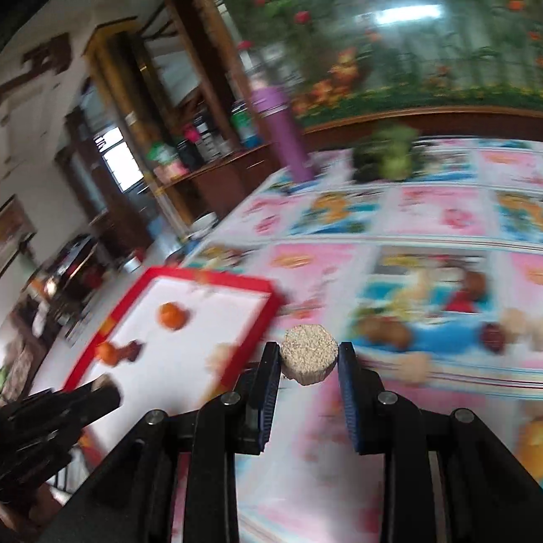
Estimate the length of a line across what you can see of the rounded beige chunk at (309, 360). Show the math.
Actual size ≈ 2.9 cm
Opposite edges: (309, 324), (309, 384)
Apparent size = 384 − 324 = 60 px
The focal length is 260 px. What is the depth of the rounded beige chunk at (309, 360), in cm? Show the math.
Depth = focal length × actual size ÷ apparent size = 260 × 2.9 ÷ 60 = 12.6 cm
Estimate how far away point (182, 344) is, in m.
0.254
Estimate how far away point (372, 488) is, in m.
0.114
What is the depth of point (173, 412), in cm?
19.2
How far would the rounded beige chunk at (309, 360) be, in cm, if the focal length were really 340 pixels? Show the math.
Depth = focal length × actual size ÷ apparent size = 340 × 2.9 ÷ 60 = 16.4 cm
